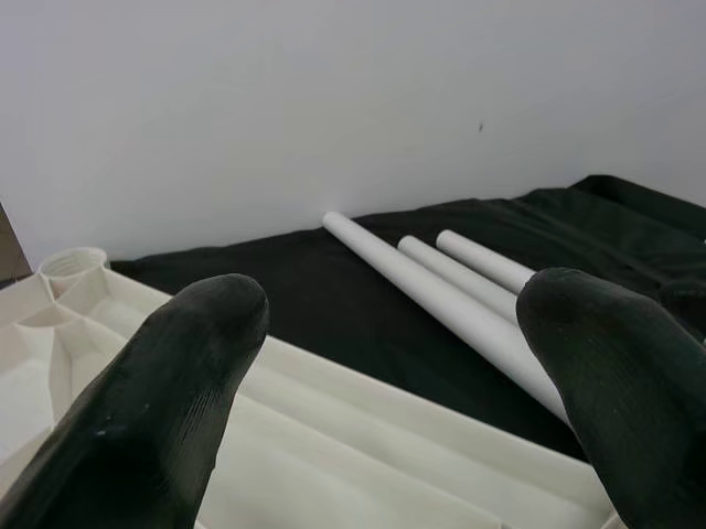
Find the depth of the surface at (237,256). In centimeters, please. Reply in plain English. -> The distance from the camera to the surface at (237,256) is 52.6 centimetres.
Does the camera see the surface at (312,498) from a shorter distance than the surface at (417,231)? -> yes
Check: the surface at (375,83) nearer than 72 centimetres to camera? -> yes
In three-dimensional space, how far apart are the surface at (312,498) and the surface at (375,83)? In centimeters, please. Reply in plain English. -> The straight-line distance between the surface at (312,498) and the surface at (375,83) is 43.1 centimetres.
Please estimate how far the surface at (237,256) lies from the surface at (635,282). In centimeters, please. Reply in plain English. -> The surface at (635,282) lies at a distance from the surface at (237,256) of about 45.6 centimetres.
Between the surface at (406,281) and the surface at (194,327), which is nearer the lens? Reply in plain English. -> In the depth comparison of the surface at (194,327) and the surface at (406,281), the closer one is the surface at (194,327).
